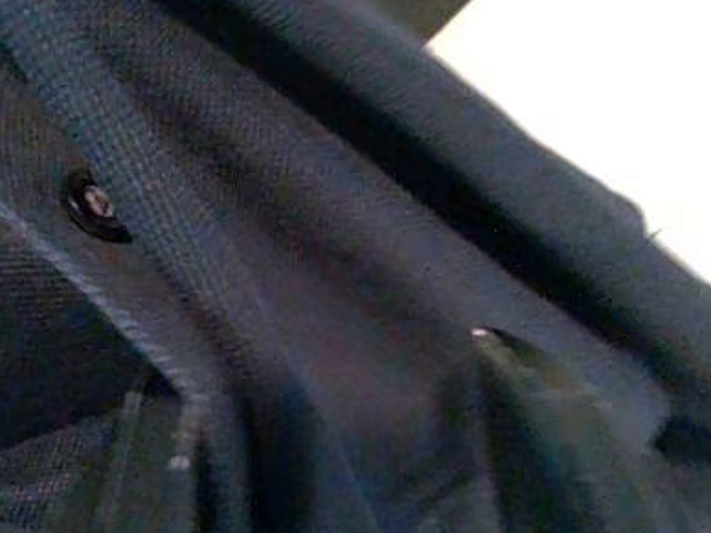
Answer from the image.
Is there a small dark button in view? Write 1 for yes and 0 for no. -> 1
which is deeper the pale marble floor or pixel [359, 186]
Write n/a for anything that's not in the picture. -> n/a
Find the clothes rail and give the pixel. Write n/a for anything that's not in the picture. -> n/a
